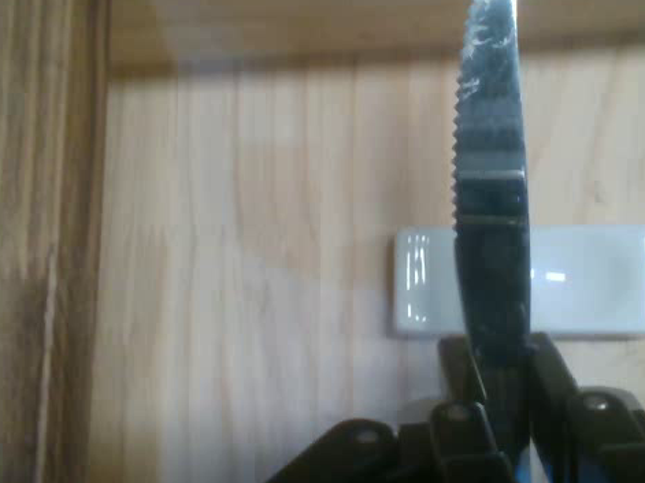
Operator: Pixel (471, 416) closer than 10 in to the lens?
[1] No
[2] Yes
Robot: 2
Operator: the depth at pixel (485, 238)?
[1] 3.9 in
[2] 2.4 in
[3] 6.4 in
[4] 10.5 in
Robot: 3
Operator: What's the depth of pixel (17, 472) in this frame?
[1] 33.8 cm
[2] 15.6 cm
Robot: 2
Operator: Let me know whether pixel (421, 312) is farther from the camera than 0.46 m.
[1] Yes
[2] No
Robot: 2
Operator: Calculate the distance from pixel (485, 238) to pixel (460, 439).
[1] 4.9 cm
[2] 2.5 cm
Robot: 1
